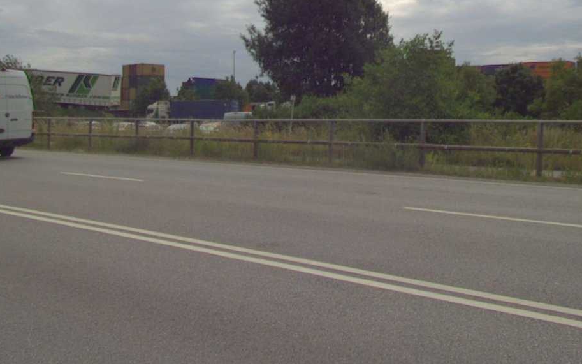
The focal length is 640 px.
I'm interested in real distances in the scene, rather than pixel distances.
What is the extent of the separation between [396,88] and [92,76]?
4975cm

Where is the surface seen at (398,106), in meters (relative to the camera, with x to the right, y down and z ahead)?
(3.40, -2.33, 20.06)

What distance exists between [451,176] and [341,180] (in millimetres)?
2417

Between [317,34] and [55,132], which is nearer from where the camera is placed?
[55,132]

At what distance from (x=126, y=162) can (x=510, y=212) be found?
1218cm

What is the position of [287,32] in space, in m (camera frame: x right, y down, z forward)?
(-0.23, -10.31, 44.53)

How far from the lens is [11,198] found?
1086 centimetres

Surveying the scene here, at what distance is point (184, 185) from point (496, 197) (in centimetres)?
580

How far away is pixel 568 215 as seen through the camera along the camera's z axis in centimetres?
851

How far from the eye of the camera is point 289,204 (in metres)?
9.90

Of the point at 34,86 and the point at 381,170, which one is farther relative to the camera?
the point at 34,86

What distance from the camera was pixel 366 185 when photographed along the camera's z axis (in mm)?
12220

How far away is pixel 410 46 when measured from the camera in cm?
2004

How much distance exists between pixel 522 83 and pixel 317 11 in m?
30.6

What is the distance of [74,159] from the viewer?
64.8 ft

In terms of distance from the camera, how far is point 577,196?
1046 cm

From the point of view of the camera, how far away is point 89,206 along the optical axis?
1009cm

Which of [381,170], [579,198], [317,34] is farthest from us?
[317,34]

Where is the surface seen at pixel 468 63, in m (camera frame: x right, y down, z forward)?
(10.90, -7.03, 38.54)

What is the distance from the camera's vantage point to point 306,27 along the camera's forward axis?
42.5 m

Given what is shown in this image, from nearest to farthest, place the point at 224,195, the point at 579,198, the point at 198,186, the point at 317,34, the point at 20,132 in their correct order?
1. the point at 579,198
2. the point at 224,195
3. the point at 198,186
4. the point at 20,132
5. the point at 317,34

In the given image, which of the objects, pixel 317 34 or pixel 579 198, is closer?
pixel 579 198

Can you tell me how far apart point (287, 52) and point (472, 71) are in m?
12.8
